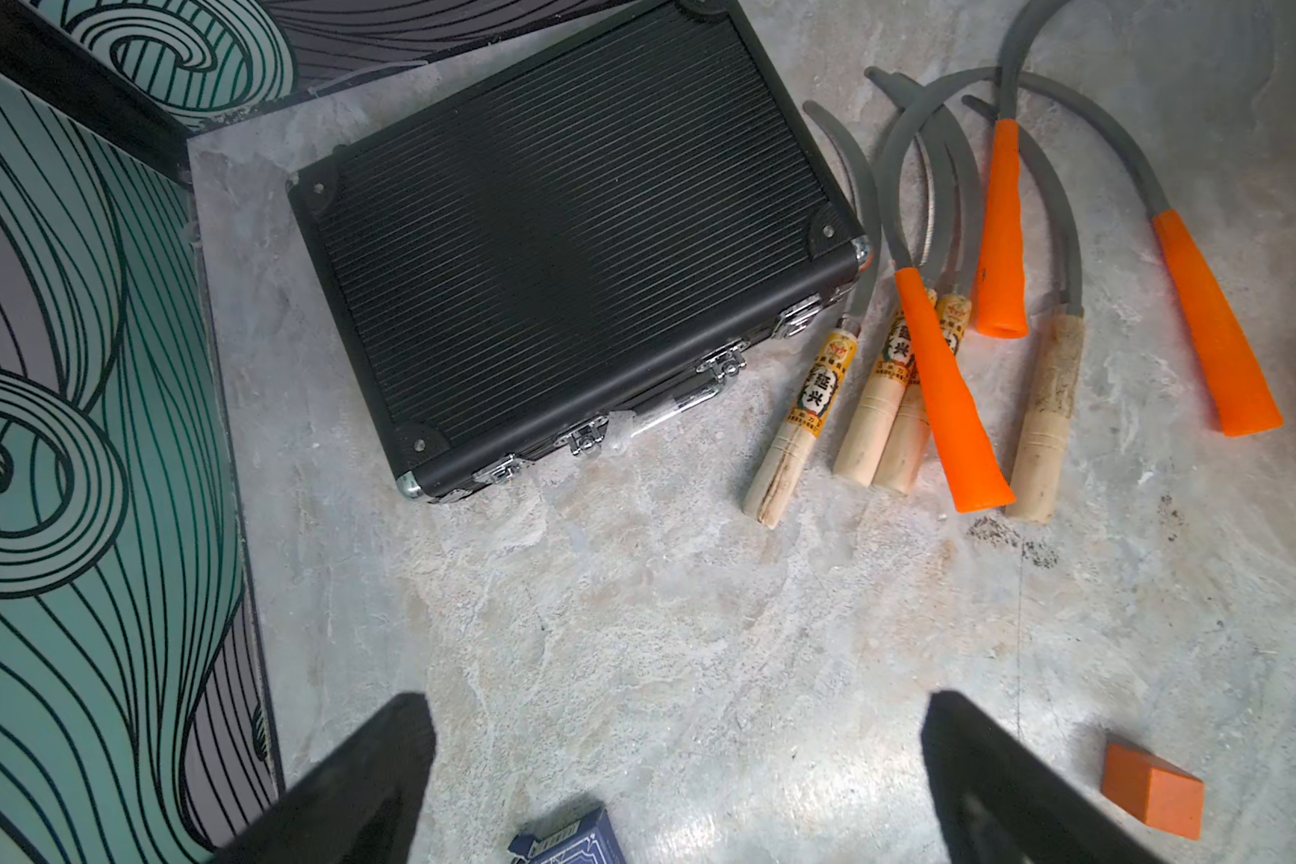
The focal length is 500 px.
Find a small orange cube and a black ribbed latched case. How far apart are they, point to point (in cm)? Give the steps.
Small orange cube: pixel (1159, 794), depth ≈ 27.2 cm
Black ribbed latched case: pixel (581, 227), depth ≈ 29.2 cm
Gap in the image plane ≈ 43.3 cm
Depth gap = 29.2 − 27.2 = 2.0 cm
Total distance = √(gap in the image plane² + depth gap²) = √(43.3² + 2.0²) = 43.3 cm
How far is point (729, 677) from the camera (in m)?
0.315
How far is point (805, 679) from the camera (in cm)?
31.4
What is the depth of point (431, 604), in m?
0.328
